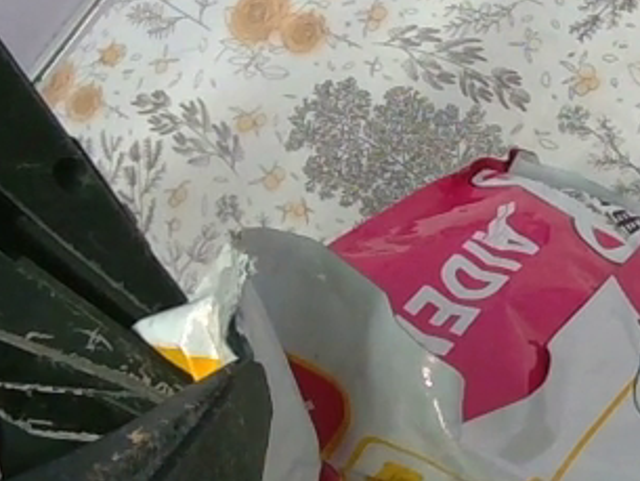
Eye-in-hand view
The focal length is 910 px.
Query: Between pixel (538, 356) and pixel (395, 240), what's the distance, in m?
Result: 0.066
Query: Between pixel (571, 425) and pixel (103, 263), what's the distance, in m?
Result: 0.129
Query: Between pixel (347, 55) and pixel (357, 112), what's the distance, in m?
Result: 0.041
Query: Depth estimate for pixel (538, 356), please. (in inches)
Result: 10.0
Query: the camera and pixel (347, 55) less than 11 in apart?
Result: No
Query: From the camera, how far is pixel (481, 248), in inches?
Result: 11.3
